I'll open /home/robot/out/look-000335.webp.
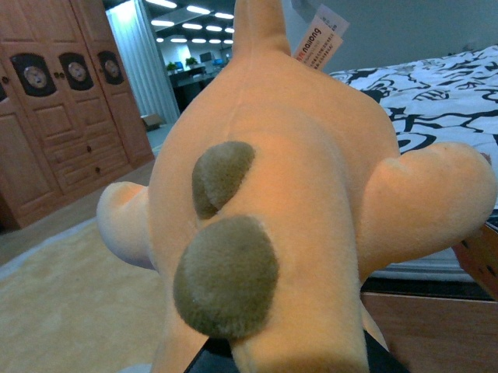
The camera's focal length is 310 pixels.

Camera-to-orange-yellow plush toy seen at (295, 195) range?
around 7.0 centimeters
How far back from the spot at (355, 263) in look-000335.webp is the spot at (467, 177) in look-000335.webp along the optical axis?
around 3.9 centimeters
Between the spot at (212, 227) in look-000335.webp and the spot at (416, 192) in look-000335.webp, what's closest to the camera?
the spot at (212, 227) in look-000335.webp
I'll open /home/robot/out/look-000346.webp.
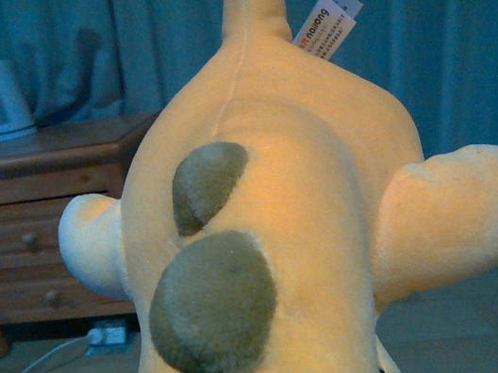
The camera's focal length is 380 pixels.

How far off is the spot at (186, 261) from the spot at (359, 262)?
around 3.3 centimeters
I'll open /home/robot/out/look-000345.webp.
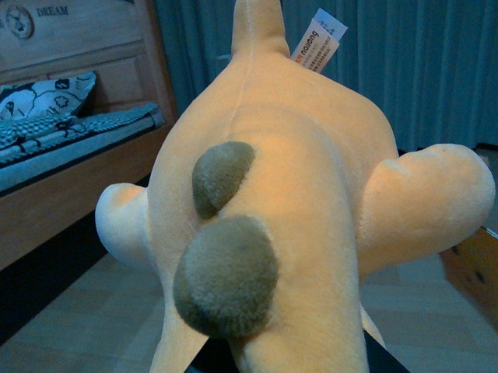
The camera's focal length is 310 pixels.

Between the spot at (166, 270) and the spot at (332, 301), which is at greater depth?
the spot at (166, 270)
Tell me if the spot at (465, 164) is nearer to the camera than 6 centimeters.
no
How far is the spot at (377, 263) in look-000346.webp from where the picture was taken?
around 11.3 centimeters
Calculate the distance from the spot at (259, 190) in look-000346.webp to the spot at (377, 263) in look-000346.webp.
around 6.2 centimeters
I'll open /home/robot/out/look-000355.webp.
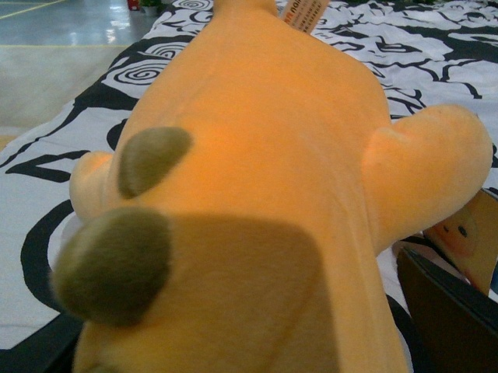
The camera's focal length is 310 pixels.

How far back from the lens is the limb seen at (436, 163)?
around 10.9 centimeters
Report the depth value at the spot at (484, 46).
around 62.6 centimeters
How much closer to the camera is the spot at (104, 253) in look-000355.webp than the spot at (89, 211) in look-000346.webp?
9.9 centimeters
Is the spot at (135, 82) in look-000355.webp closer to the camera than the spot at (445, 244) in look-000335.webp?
no
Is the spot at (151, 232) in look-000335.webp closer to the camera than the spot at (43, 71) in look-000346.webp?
yes
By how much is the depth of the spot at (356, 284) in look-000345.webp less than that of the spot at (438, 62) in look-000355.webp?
47.1 centimeters
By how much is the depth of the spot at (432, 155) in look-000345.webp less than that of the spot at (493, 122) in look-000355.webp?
21.5 centimeters
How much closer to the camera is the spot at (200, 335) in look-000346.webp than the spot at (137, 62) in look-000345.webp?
122.8 centimeters
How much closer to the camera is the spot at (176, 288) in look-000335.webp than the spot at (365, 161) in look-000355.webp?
4.3 centimeters
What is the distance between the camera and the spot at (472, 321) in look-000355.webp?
around 7.1 centimeters
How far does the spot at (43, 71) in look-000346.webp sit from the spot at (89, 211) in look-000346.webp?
around 101.3 centimeters
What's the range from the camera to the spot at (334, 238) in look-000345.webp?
around 6.7 centimeters
